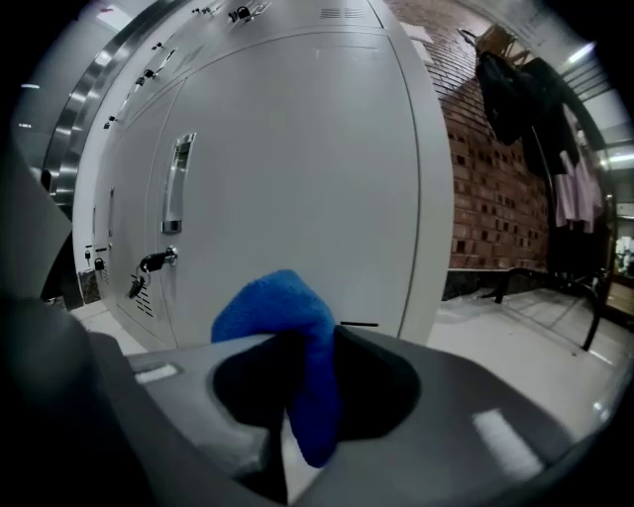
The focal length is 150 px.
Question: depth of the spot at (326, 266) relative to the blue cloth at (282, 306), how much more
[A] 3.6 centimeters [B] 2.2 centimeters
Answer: B

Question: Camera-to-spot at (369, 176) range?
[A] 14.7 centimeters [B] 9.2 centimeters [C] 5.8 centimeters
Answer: B

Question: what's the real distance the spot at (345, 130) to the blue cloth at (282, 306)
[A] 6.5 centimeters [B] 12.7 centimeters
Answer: B

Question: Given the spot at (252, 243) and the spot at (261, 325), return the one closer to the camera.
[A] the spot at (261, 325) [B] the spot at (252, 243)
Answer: A

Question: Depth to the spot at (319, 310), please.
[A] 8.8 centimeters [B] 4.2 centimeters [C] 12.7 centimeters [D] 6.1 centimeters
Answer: A

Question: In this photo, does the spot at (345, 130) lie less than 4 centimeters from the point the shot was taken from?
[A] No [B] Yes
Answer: A

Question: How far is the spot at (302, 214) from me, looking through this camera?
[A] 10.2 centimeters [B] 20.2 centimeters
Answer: A

